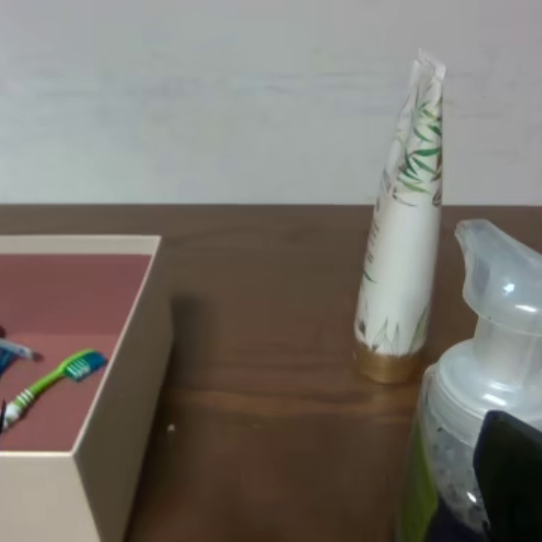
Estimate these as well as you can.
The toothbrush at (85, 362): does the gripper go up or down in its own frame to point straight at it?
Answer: down
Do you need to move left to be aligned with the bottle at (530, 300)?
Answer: nope
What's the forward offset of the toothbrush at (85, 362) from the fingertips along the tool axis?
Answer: 22.5 cm
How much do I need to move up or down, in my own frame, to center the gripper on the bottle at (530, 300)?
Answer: 0.4 cm up
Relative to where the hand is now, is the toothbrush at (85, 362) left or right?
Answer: left
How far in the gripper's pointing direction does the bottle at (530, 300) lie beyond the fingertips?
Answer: 5.4 cm
